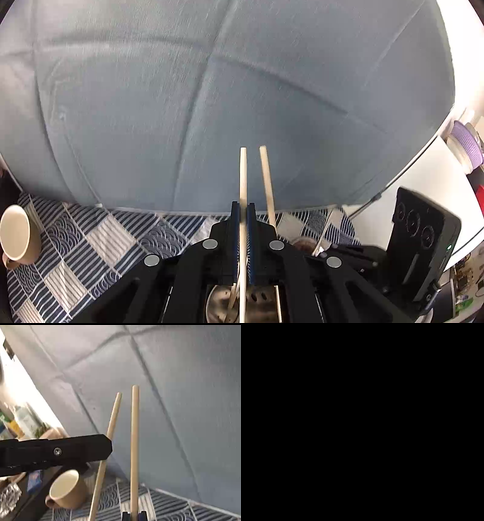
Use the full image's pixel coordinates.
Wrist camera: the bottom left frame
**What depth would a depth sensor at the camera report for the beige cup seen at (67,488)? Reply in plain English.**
Its depth is about 18.8 in.

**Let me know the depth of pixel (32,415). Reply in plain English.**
Maybe 25.7 in.

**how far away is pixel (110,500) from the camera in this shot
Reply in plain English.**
The camera is 17.2 in from pixel (110,500).

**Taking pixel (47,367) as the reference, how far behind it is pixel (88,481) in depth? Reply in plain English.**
I'd say 6.7 in.

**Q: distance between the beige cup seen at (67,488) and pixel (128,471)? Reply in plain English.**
6.9 in

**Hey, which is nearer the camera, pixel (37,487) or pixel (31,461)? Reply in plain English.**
Closer: pixel (31,461)

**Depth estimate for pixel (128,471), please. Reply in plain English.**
The camera is 17.1 in from pixel (128,471).

